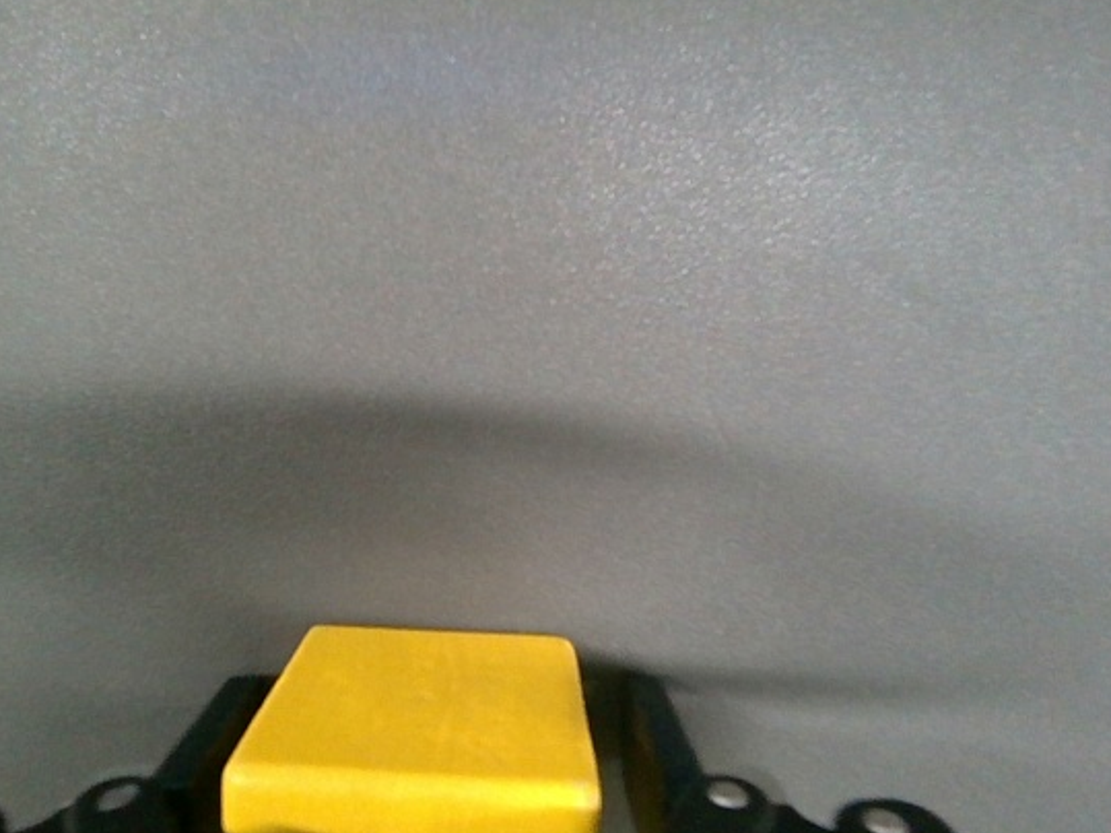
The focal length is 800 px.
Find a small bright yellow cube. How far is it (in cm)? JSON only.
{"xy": [413, 765], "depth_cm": 10.6}
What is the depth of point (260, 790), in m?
0.10
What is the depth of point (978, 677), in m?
0.15
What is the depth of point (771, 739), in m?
0.15
